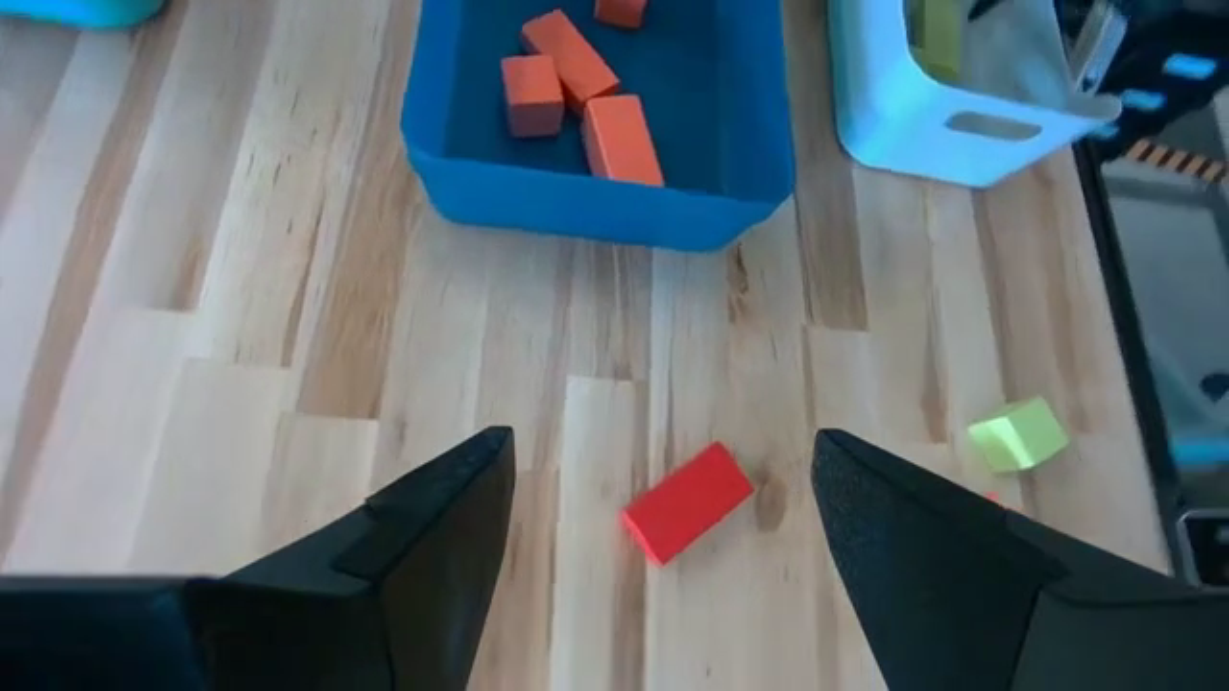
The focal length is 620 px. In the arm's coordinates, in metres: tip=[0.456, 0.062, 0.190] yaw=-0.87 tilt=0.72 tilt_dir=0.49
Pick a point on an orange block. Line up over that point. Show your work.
Orange block: at (552, 37)
Going straight down, the gripper lands at: (566, 536)
Error right in the image ≈ -0.018 m
Error up in the image ≈ 0.276 m
Image right, in the arm's axes = (cos(yaw), sin(yaw)) = (cos(-0.87), sin(-0.87)) = (0.645, -0.764)
Image up, in the arm's axes = (-sin(yaw), cos(yaw)) = (0.764, 0.645)
Move = error right × image right + error up × image up = -0.018 × (0.645, -0.764) + 0.276 × (0.764, 0.645) = (0.199, 0.192) m
Goal = tip + move = (0.456, 0.062) + (0.199, 0.192) = (0.655, 0.254) m
Distance to move = √(0.199² + 0.192²) = 0.277 m
Lined up before the move (within 0.02 m)? 0.277 ≥ 0.02, so no
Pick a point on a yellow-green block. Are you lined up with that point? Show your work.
Yellow-green block: at (1018, 438)
Going straight down, the gripper lands at: (566, 536)
Error right in the image ≈ 0.241 m
Error up in the image ≈ 0.050 m
Image right, in the arm's axes = (cos(yaw), sin(yaw)) = (cos(-0.87), sin(-0.87)) = (0.645, -0.764)
Image up, in the arm's axes = (-sin(yaw), cos(yaw)) = (0.764, 0.645)
Move = error right × image right + error up × image up = 0.241 × (0.645, -0.764) + 0.050 × (0.764, 0.645) = (0.194, -0.152) m
Goal = tip + move = (0.456, 0.062) + (0.194, -0.152) = (0.650, -0.090) m
Distance to move = √(0.194² + (-0.152)²) = 0.246 m
Lined up (within 0.02 m)? 0.246 ≥ 0.02, so no
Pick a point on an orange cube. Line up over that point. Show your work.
Orange cube: at (530, 77)
Going straight down, the gripper lands at: (566, 536)
Error right in the image ≈ -0.029 m
Error up in the image ≈ 0.234 m
Image right, in the arm's axes = (cos(yaw), sin(yaw)) = (cos(-0.87), sin(-0.87)) = (0.645, -0.764)
Image up, in the arm's axes = (-sin(yaw), cos(yaw)) = (0.764, 0.645)
Move = error right × image right + error up × image up = -0.029 × (0.645, -0.764) + 0.234 × (0.764, 0.645) = (0.160, 0.173) m
Goal = tip + move = (0.456, 0.062) + (0.160, 0.173) = (0.616, 0.235) m
Distance to move = √(0.160² + 0.173²) = 0.236 m
Lined up before the move (within 0.02 m)? 0.236 ≥ 0.02, so no
